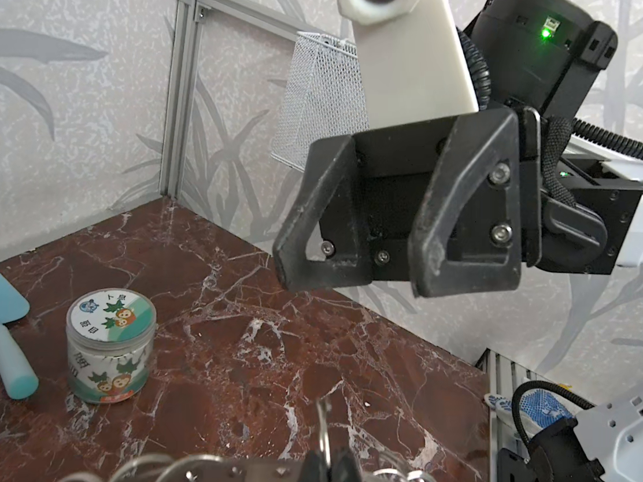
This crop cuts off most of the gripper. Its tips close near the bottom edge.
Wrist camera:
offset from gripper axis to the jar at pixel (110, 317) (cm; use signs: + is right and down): (-22.8, 15.6)
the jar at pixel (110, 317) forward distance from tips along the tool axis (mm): 279
